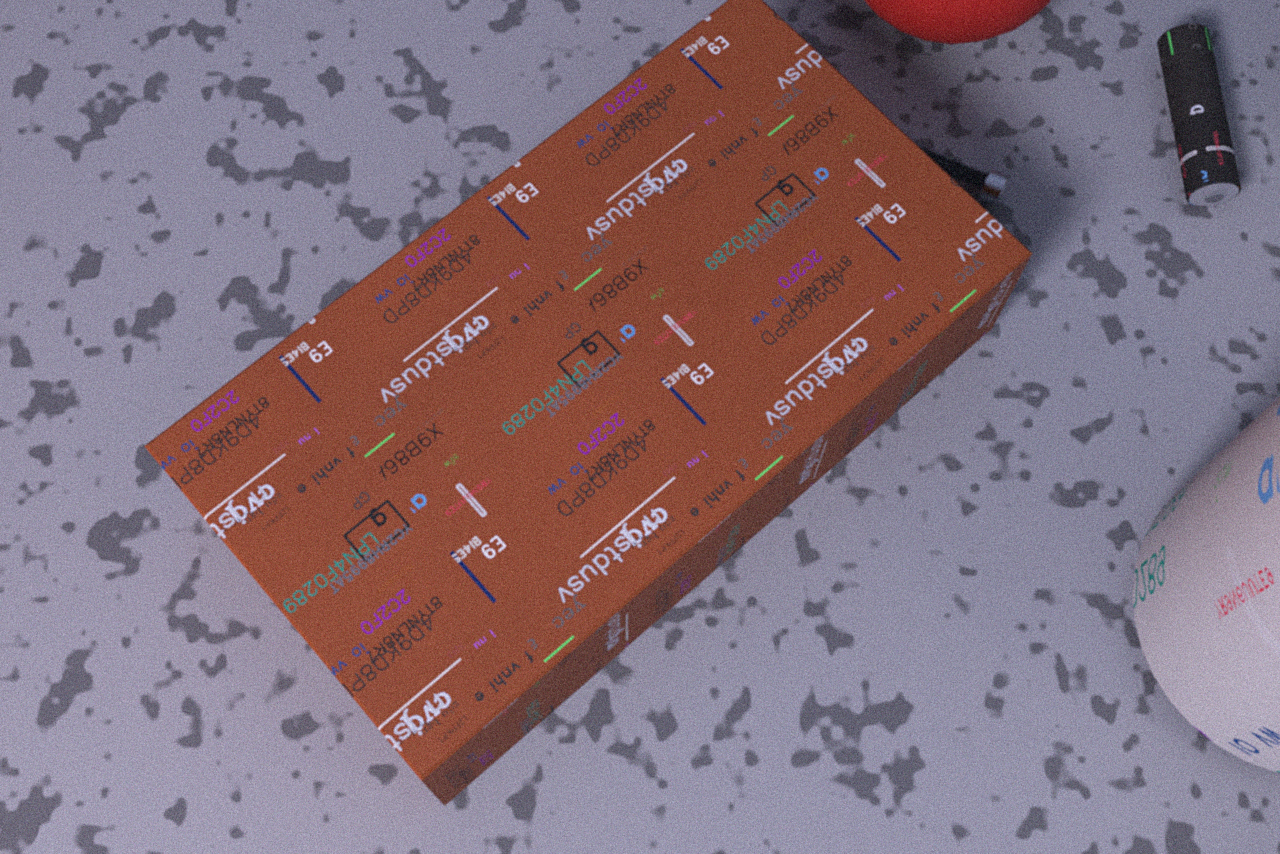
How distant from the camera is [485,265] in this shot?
38.2 cm

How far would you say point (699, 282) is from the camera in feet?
1.250

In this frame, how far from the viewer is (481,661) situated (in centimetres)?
35.0

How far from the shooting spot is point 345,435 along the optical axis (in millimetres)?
368

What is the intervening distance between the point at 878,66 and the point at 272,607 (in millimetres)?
224

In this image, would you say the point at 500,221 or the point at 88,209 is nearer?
the point at 500,221

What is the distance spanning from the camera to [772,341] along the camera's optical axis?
376 millimetres

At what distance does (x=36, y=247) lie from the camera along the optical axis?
0.436 m

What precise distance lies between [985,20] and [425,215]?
15.9cm

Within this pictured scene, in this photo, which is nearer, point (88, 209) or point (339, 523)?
point (339, 523)

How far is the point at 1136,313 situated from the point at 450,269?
0.185m

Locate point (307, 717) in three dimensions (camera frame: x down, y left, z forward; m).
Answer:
(0.071, 0.081, 0.393)

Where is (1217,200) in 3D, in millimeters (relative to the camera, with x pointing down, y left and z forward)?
(-61, -157, 435)

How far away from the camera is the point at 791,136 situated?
0.395 meters

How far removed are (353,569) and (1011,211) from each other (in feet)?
0.679

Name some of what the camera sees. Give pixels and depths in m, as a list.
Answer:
- battery (1198, 115): 0.436 m

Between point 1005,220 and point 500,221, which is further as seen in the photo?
point 1005,220

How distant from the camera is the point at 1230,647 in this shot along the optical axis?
346 mm
